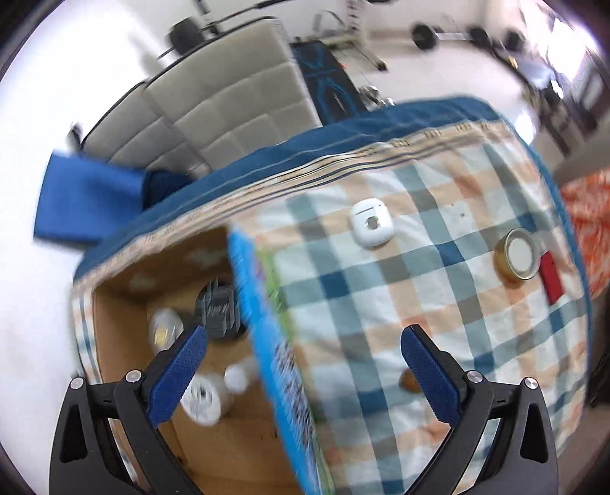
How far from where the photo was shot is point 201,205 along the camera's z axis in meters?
0.351

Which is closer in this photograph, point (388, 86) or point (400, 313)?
point (400, 313)

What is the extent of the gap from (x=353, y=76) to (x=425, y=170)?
158.6 cm

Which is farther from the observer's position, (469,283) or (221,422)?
(221,422)

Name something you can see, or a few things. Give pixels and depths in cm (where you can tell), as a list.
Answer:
- white earbud case [372, 225]: 26.8 cm
- gold-rimmed round lid [519, 255]

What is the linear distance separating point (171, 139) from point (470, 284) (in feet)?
3.065

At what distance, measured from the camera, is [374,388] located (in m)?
0.240

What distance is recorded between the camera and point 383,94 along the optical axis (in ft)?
3.949

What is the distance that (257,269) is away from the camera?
0.748 ft

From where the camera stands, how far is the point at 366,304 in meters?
0.265

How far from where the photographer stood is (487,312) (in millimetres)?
222

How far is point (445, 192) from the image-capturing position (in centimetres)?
26.3

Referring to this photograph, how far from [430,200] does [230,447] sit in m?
0.451

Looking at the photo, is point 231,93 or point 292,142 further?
point 231,93

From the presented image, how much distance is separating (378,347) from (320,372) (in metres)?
0.075

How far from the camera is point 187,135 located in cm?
59.7

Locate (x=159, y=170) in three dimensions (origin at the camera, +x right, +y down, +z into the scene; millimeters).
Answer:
(-580, -356, 781)

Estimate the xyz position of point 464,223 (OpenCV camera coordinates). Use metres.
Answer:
(0.212, -0.046, 0.251)
